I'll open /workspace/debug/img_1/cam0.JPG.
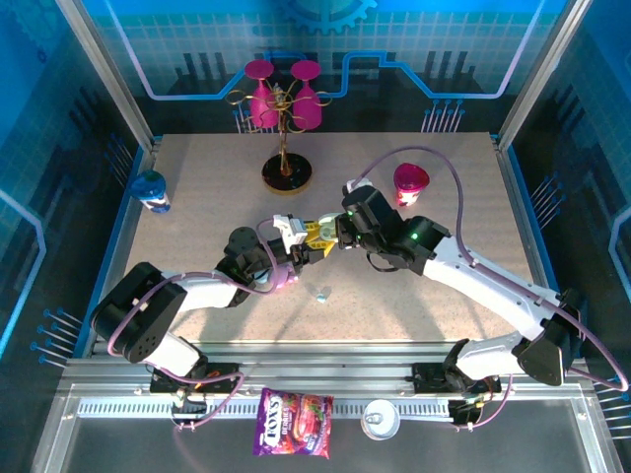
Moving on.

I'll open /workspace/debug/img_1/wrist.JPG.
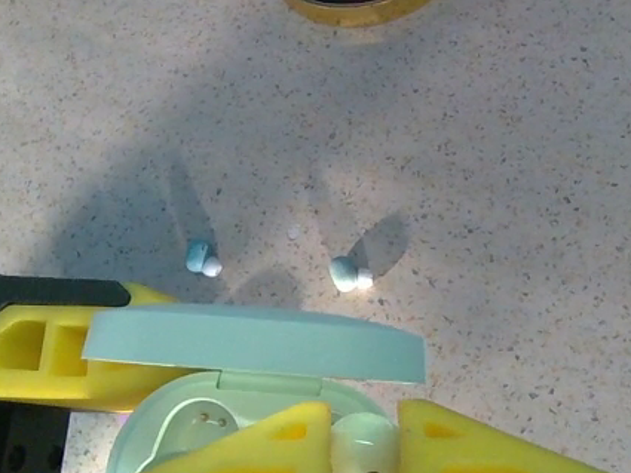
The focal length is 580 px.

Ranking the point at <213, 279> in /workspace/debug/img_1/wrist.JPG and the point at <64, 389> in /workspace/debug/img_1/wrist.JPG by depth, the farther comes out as the point at <213, 279> in /workspace/debug/img_1/wrist.JPG.
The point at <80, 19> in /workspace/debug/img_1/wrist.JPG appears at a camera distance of 49.3 centimetres.
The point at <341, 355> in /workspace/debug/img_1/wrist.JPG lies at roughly 8.6 centimetres from the camera.
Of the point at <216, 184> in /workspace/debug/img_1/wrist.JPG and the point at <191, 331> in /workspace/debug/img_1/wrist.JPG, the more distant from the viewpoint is the point at <216, 184> in /workspace/debug/img_1/wrist.JPG.
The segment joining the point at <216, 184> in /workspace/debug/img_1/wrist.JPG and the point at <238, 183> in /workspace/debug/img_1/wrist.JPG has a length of 1.6 centimetres.
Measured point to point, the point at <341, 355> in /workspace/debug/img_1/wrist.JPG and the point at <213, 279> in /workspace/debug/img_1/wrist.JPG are 30.0 centimetres apart.
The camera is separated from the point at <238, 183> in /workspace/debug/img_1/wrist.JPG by 39.6 centimetres.
